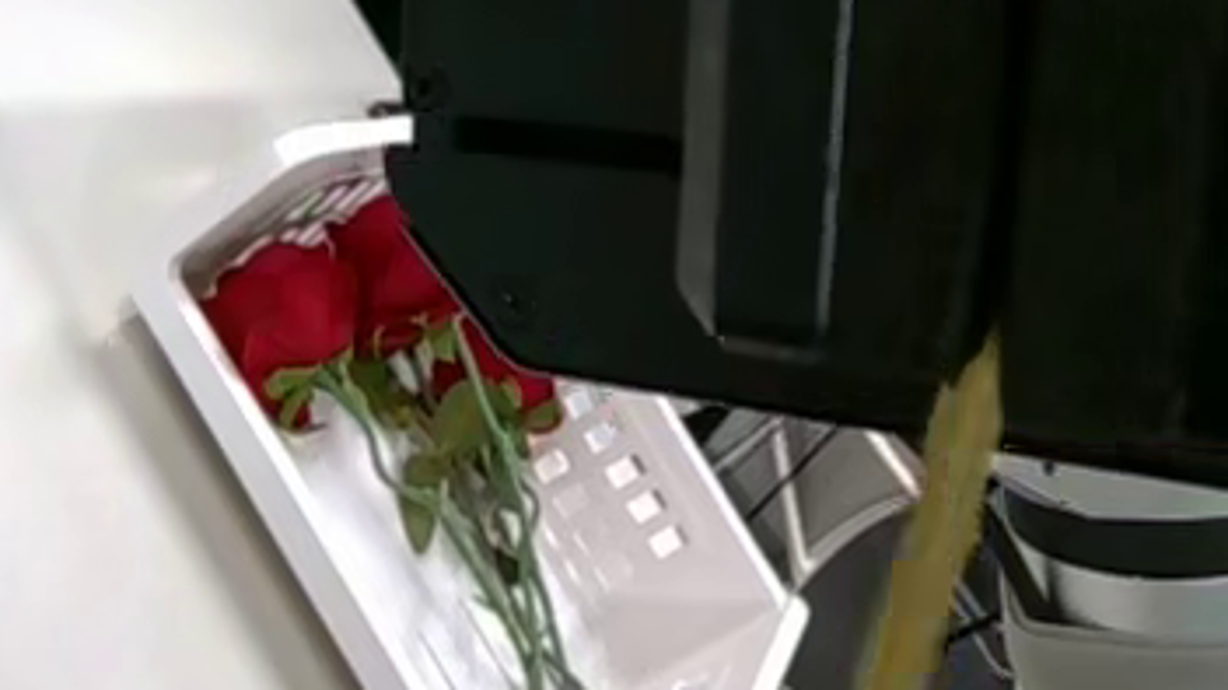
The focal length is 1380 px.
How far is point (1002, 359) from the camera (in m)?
0.074
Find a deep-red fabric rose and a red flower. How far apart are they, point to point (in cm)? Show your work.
Deep-red fabric rose: at (400, 288), depth ≈ 69.0 cm
Red flower: at (281, 306), depth ≈ 64.2 cm
Offset across the image ≈ 4.9 cm
Depth offset = 69.0 - 64.2 = 4.8 cm
Total distance = √(offset across the image² + depth offset²) = √(4.9² + 4.8²) = 6.9 cm
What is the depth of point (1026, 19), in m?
0.071
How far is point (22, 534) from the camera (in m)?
0.534
